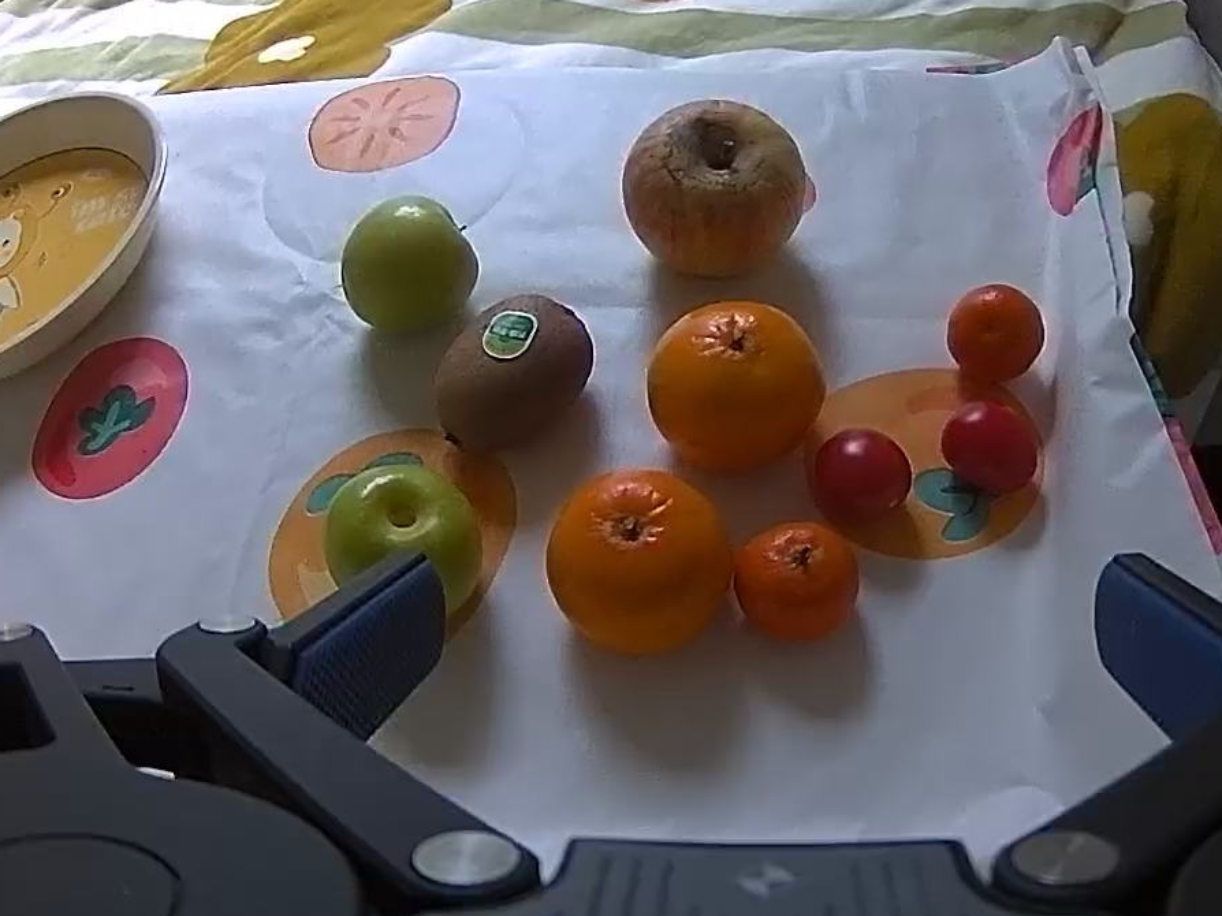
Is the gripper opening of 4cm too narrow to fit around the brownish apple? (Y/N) Y
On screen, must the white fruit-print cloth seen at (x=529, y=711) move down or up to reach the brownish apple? up
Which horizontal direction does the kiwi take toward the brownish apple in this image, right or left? right
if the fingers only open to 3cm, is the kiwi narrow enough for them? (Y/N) N
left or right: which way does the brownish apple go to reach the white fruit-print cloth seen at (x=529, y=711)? left
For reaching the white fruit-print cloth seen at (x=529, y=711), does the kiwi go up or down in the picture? down
